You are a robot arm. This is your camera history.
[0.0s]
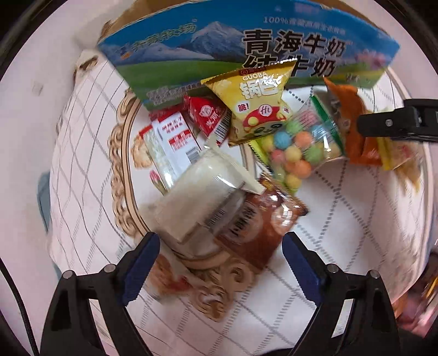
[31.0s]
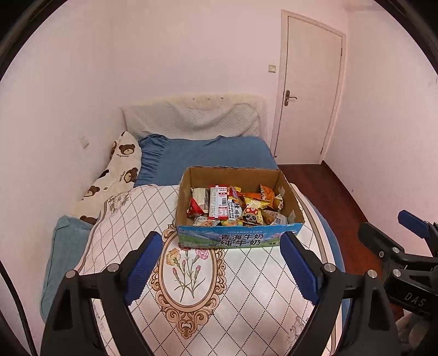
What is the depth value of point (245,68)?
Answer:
137.4 cm
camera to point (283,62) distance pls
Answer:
130.3 cm
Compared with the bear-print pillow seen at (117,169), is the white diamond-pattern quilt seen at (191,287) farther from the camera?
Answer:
Nope
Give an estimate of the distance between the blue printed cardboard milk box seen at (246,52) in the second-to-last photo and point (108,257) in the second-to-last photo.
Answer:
28.5 cm
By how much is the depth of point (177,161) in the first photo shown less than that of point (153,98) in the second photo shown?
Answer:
135.5 cm
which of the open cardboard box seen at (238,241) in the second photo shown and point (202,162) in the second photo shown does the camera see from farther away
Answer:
Point (202,162) in the second photo shown
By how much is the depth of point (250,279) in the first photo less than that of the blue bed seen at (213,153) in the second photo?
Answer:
137.2 cm
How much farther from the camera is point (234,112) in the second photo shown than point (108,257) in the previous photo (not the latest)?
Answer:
144.1 cm
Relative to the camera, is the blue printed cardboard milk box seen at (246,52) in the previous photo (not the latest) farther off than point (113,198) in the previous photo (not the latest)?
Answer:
Nope
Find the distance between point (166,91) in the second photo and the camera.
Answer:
150.2 cm
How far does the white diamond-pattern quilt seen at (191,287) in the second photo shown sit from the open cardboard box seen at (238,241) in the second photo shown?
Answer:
18.1 cm
